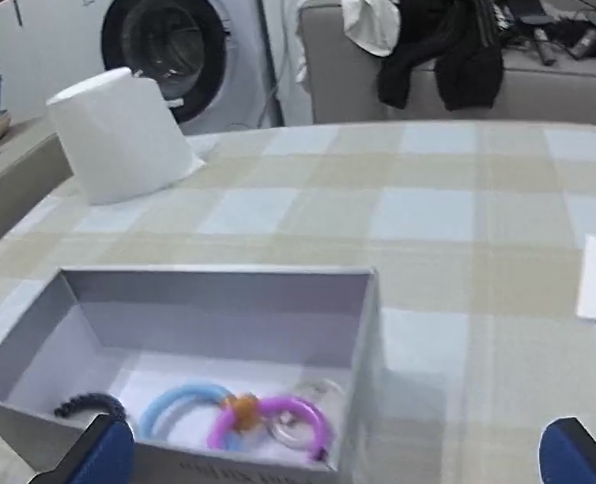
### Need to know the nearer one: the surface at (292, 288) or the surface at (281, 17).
Looking at the surface at (292, 288) and the surface at (281, 17), the camera sits closer to the surface at (292, 288).

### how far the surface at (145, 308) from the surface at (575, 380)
The straight-line distance between the surface at (145, 308) and the surface at (575, 380) is 23 centimeters.

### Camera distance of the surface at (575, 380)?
The surface at (575, 380) lies at roughly 21 centimeters from the camera.

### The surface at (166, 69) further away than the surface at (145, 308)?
Yep

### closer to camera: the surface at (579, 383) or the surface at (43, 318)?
Comparing how far the surface at (579, 383) and the surface at (43, 318) are from the camera, the nearer is the surface at (579, 383).

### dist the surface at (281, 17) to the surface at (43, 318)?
As the crow flies, the surface at (281, 17) to the surface at (43, 318) is 126 centimeters.

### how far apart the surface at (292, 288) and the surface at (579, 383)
The direct distance between the surface at (292, 288) and the surface at (579, 383) works out to 15 centimeters.

